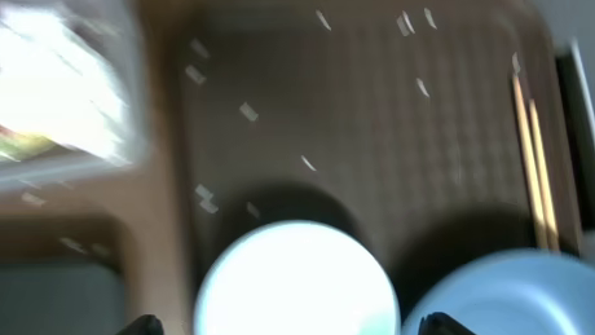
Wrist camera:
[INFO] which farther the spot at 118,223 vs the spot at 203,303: the spot at 118,223
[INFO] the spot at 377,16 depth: 32.6 cm
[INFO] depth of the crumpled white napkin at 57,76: 25.5 cm
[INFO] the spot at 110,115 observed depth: 26.1 cm
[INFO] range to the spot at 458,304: 30.0 cm
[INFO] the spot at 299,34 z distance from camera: 31.4 cm
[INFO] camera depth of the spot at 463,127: 32.9 cm
